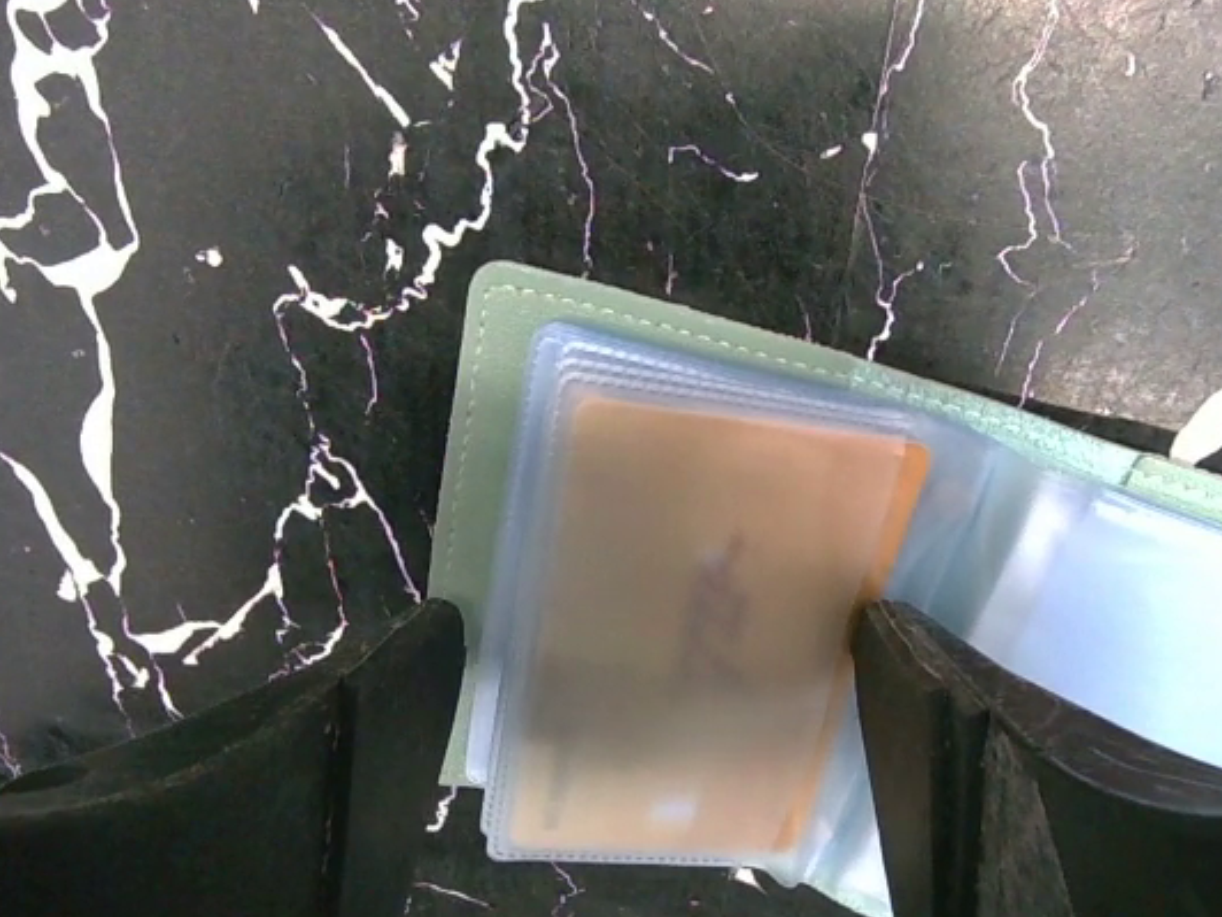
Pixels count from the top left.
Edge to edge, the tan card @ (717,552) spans 0.052 m.
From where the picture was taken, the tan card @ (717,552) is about 0.145 m away.
